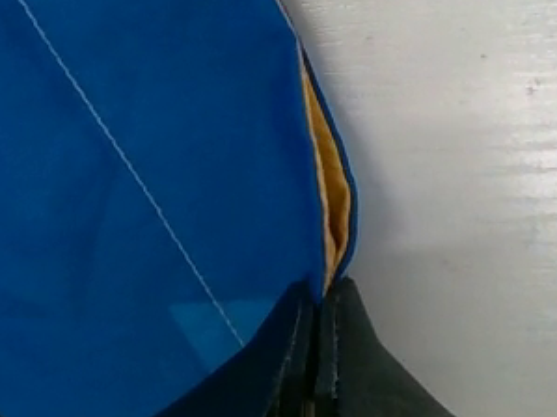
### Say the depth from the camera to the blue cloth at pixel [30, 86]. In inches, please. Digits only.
5.9

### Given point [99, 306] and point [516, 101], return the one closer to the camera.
point [516, 101]

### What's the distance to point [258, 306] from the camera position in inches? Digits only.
6.2

